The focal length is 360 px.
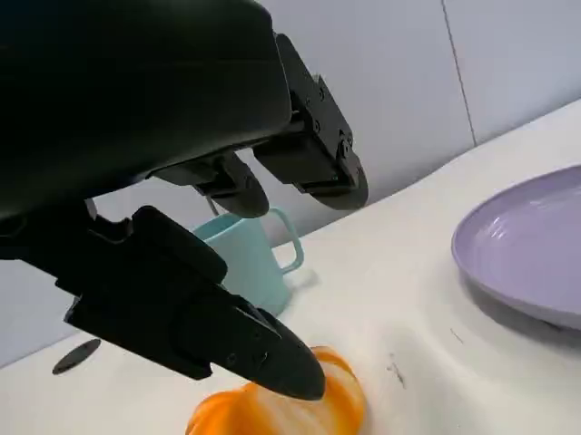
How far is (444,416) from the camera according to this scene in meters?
0.18

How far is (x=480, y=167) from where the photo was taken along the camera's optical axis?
477 mm

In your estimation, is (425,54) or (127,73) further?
(425,54)

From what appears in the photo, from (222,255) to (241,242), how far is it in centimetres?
2.0

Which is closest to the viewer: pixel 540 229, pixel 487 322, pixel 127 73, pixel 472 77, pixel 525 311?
pixel 127 73

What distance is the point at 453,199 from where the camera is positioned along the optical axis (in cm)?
42.4

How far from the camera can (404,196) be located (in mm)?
494

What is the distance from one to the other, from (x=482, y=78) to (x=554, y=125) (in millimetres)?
120

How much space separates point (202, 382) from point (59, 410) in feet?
0.54

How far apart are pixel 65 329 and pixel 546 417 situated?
0.57 meters

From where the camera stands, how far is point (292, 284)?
0.39m

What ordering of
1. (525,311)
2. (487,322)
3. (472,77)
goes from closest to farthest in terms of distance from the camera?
(525,311) → (487,322) → (472,77)

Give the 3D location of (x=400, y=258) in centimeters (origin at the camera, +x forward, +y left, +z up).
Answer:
(34.8, -10.2, -3.9)

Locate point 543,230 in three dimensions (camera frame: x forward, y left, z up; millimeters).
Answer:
(277, -194, -9)

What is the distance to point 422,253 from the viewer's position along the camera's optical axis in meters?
0.34

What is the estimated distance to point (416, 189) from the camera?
499 mm

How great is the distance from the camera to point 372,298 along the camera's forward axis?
11.99 inches

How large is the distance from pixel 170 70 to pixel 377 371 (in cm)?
22.2

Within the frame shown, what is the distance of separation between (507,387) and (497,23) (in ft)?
1.68

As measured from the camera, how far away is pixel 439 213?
0.41 metres

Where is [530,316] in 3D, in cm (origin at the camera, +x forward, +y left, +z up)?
(22.0, -14.6, -6.1)

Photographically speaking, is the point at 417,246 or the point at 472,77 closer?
the point at 417,246

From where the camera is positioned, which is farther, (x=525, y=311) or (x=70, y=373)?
(x=70, y=373)
